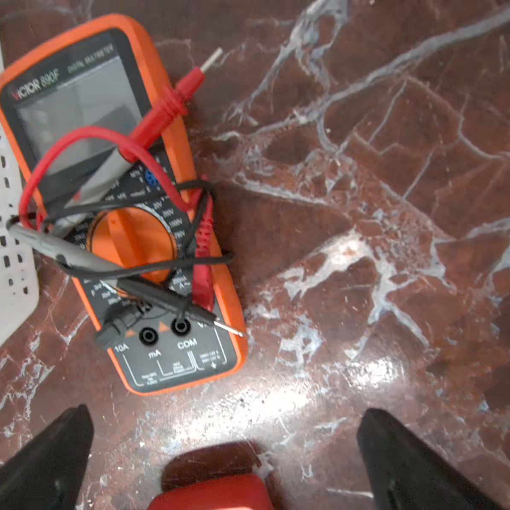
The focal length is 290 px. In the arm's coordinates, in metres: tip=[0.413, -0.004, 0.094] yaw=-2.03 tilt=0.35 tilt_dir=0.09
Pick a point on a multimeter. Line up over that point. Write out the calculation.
Multimeter: pixel (92, 78)
Going straight down, the gripper lands at: (245, 336)
Error right in the picture: about -0.069 m
Error up in the picture: about 0.117 m
Picture right, in the arm's axes = (cos(yaw), sin(yaw)) = (cos(-2.03), sin(-2.03)) = (-0.443, -0.896)
Picture up, in the arm's axes = (-sin(yaw), cos(yaw)) = (0.896, -0.443)
Move = error right * picture right + error up * picture up = -0.069 * (-0.443, -0.896) + 0.117 * (0.896, -0.443) = (0.135, 0.010) m
New position = tip + move = (0.413, -0.004) + (0.135, 0.010) = (0.548, 0.006) m
Length of the move = sqrt(0.135^2 + 0.010^2) = 0.135 m
Already lined up (within 0.02 m)? 0.135 >= 0.02, so no
